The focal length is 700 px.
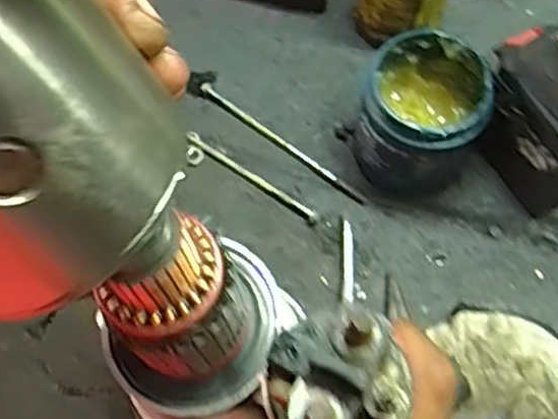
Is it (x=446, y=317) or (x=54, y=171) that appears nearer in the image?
(x=54, y=171)

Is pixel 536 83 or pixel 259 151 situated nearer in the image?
pixel 536 83

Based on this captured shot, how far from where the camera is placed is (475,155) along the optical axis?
574 mm

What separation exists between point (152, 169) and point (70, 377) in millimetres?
395

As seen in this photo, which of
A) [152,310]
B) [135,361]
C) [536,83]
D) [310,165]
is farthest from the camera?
[310,165]

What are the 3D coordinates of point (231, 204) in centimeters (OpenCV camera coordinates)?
(-3.9, -0.4, 56.5)

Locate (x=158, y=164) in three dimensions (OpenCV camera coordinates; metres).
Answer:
(-0.030, -0.011, 0.173)

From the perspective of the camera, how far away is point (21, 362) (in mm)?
525

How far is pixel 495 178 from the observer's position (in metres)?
0.57

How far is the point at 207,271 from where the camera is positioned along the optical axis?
0.25 meters

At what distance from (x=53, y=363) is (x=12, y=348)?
33mm

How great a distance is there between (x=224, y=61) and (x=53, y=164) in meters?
0.48

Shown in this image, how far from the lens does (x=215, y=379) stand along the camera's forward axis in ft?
1.06

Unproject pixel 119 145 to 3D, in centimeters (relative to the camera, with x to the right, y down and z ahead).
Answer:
(-3.7, -1.5, 16.1)

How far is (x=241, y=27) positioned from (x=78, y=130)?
0.49 metres

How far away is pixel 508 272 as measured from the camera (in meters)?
0.55

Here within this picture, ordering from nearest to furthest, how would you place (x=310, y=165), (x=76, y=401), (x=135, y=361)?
(x=135, y=361) → (x=76, y=401) → (x=310, y=165)

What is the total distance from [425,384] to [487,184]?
1.044ft

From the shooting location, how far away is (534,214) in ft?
1.80

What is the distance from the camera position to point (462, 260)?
1.810 feet

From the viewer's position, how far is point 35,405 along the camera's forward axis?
0.52 metres

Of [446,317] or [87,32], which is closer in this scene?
[87,32]

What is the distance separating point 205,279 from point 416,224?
343 millimetres
